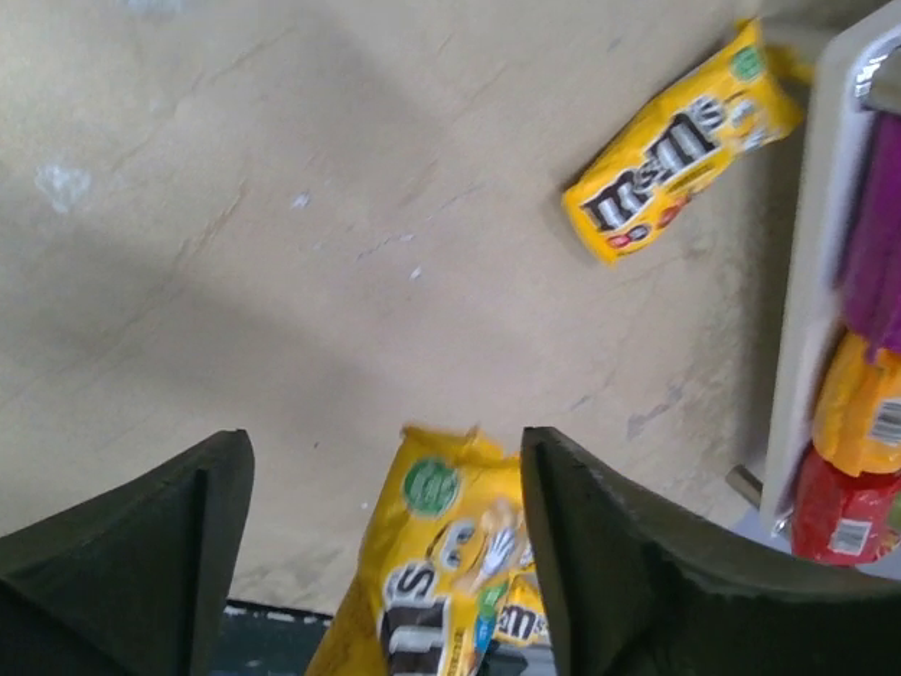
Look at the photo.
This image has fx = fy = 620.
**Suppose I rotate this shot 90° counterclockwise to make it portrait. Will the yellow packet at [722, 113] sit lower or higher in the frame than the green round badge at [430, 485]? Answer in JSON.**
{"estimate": "higher"}

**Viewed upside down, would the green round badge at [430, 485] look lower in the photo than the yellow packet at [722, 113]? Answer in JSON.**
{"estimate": "no"}

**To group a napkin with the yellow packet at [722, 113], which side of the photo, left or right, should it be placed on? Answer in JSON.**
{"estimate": "right"}

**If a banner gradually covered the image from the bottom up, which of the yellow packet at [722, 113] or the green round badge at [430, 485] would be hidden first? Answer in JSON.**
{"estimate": "the green round badge"}

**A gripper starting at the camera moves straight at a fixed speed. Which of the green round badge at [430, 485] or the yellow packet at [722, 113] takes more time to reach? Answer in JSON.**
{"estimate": "the yellow packet"}

